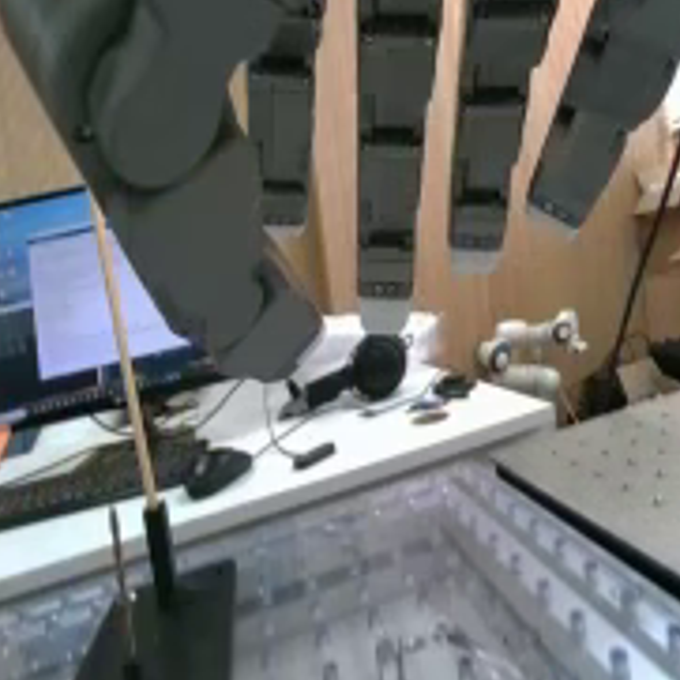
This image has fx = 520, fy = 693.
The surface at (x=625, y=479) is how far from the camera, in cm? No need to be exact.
approximately 31 cm
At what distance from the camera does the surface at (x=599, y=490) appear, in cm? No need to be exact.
approximately 30 cm
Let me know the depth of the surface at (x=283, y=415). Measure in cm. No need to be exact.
approximately 104 cm
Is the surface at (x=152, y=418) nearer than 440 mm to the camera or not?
no
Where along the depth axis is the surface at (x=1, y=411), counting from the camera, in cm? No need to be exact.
approximately 97 cm
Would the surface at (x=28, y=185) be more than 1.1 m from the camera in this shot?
yes
